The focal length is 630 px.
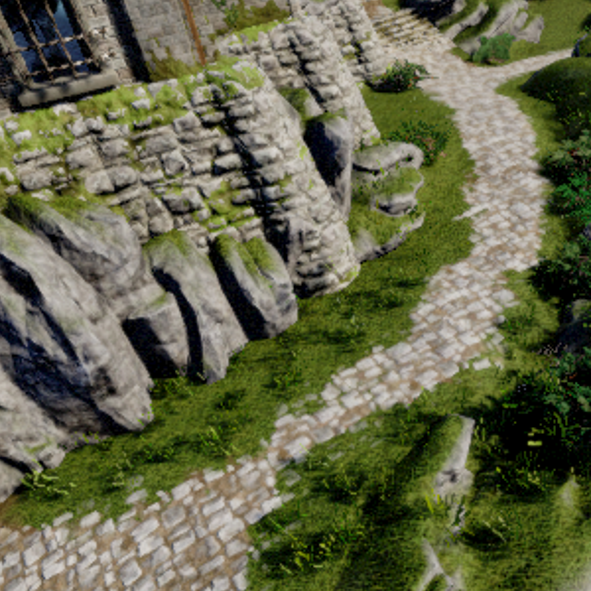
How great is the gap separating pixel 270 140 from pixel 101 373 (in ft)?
19.1

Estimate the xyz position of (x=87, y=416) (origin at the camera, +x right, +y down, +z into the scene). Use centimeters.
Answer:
(-362, 224, 1229)

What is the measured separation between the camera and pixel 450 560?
27.3ft

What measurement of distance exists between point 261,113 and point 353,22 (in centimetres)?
1252

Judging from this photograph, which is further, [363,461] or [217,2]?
[217,2]

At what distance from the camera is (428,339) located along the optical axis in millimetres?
12813

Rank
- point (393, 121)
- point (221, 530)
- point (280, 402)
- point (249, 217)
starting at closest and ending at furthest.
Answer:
1. point (221, 530)
2. point (280, 402)
3. point (249, 217)
4. point (393, 121)

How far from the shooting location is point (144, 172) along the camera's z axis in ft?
44.6

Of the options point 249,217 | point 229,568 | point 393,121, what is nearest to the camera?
point 229,568

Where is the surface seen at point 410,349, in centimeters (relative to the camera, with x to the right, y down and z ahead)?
(244, 113, 1274)

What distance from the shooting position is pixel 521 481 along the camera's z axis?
370 inches

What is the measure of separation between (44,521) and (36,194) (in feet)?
19.4

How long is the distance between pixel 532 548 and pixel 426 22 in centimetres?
2682

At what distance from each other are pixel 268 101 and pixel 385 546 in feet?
30.5

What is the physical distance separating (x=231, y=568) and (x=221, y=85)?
9.15 m

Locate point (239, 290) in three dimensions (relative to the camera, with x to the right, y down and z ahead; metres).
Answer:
(-1.05, -0.07, 13.80)

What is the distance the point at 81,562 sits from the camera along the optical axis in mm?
10705

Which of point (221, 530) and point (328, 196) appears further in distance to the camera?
point (328, 196)

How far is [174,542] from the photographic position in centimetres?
1036

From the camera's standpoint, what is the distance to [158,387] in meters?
13.6

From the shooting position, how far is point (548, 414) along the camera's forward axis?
33.3 feet

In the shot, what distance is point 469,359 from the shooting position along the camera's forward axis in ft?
39.5

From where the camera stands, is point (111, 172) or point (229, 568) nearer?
point (229, 568)
